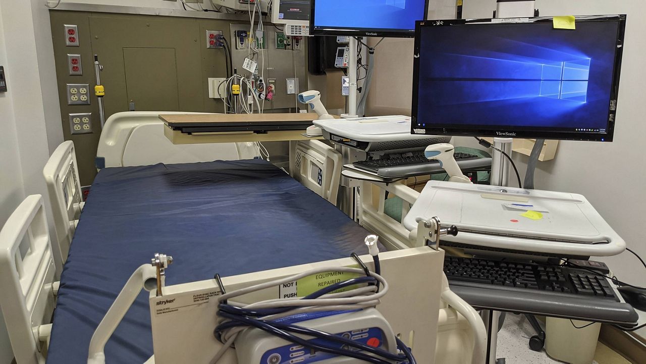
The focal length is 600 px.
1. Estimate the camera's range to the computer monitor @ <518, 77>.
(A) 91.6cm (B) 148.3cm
B
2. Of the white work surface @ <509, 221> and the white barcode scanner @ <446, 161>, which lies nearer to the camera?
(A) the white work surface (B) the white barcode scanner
A
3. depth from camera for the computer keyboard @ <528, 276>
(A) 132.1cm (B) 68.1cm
A
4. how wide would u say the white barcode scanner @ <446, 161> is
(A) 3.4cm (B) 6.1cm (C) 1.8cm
B
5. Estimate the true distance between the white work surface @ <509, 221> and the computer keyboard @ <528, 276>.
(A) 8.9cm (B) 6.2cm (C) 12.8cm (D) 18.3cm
C
